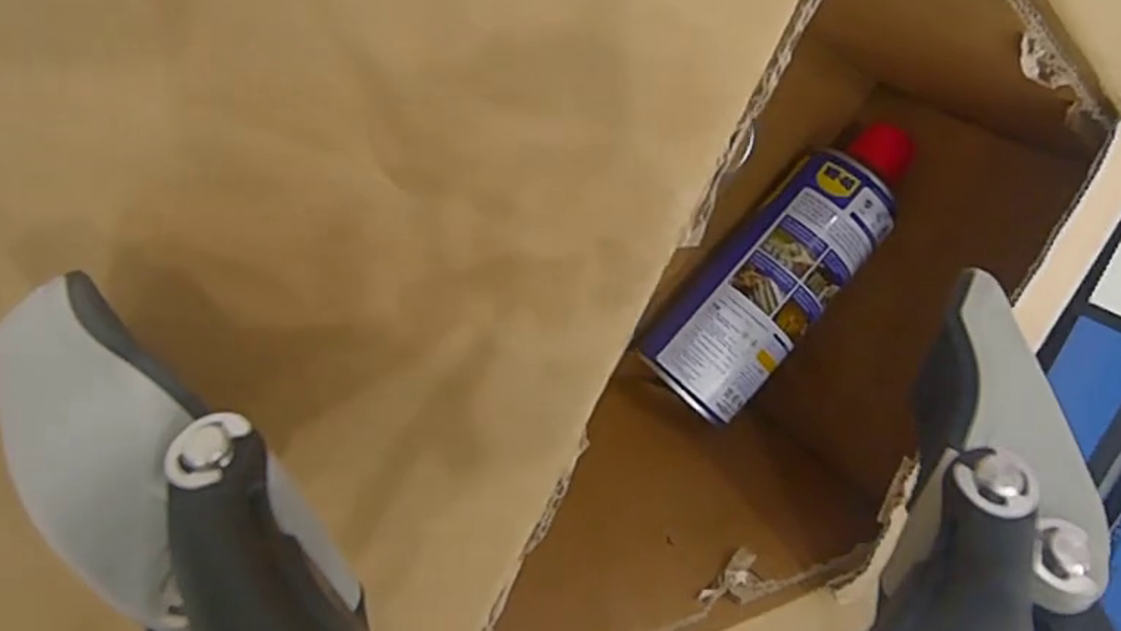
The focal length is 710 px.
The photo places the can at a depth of 0.391 metres.
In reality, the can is 0.065 metres wide.
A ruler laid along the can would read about 0.205 metres.
